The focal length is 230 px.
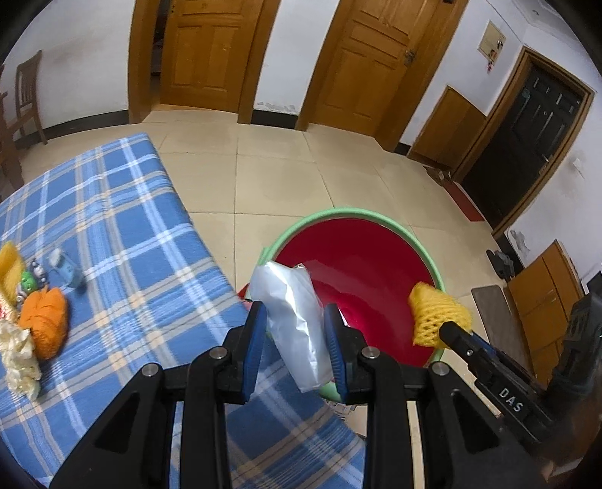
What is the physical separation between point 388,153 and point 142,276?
2.208 metres

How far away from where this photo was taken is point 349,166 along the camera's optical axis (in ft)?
5.023

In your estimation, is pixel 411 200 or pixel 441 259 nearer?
pixel 441 259

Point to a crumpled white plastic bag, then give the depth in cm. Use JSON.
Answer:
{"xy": [297, 321], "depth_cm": 10.6}

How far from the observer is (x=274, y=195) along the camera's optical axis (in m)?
1.122

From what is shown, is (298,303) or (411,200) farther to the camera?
(411,200)

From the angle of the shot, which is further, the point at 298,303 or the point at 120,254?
the point at 120,254

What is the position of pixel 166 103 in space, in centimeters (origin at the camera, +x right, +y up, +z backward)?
(-116.1, 124.1, -151.2)

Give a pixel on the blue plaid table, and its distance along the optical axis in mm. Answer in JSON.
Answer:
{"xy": [122, 241], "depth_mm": 173}

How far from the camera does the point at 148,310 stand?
14.6 cm

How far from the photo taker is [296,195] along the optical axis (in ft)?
3.829

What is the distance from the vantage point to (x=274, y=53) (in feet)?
3.793

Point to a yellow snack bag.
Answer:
(8,271)

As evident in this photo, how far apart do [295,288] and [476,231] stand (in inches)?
84.66

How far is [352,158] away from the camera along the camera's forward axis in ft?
5.322

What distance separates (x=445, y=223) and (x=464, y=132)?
1.227m

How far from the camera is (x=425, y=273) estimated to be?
29.4cm

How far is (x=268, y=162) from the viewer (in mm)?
1290

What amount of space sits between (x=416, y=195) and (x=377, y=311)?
4.829 feet

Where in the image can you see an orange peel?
(44, 321)

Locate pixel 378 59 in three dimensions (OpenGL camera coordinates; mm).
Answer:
(650, 1551, -1419)
